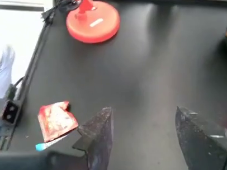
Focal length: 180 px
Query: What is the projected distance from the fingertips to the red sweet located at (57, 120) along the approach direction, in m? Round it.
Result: 0.23
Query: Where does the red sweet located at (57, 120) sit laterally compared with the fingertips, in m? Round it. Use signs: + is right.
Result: -0.16
